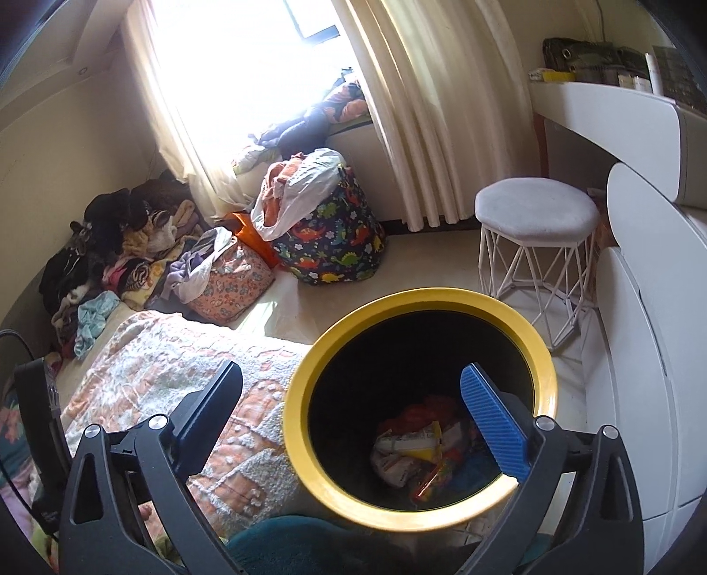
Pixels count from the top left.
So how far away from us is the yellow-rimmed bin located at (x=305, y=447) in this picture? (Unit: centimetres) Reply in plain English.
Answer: Estimated at 21.7 centimeters.
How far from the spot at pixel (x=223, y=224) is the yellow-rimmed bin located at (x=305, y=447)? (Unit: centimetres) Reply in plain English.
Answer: About 158.0 centimeters apart.
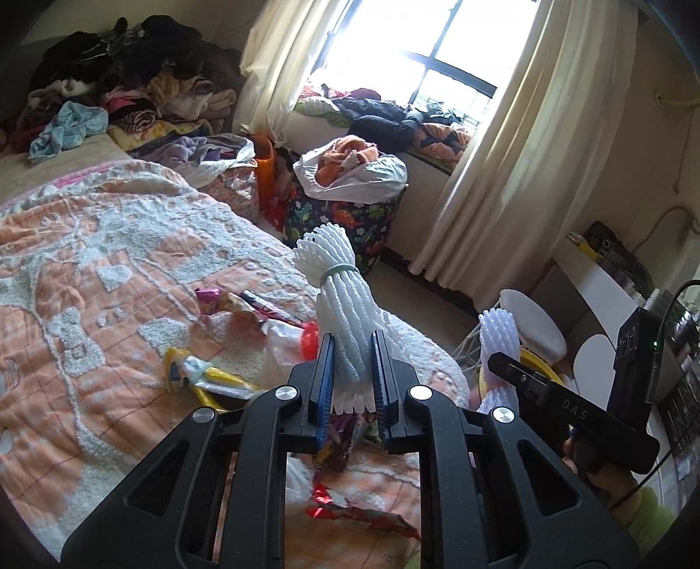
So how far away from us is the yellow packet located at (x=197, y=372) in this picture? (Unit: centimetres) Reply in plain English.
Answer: Estimated at 18.1 centimeters.
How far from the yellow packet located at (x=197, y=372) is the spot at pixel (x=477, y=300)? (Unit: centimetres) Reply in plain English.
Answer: About 142.4 centimeters apart.
